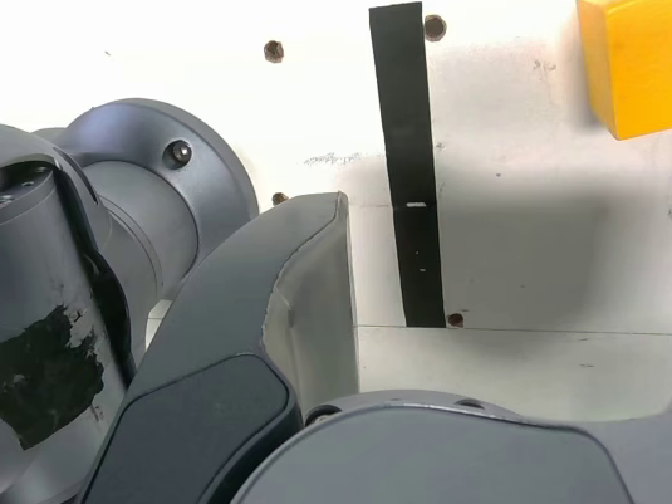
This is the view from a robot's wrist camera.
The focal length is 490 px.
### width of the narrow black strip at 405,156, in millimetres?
Looks like 20 mm.

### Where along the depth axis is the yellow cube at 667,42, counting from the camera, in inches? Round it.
Its depth is about 5 in.

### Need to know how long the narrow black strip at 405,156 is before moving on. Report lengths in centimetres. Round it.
Best guess, 15 cm.

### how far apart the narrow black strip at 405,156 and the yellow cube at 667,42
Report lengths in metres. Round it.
About 0.10 m apart.

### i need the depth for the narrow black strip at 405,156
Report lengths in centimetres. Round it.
That's 21 cm.

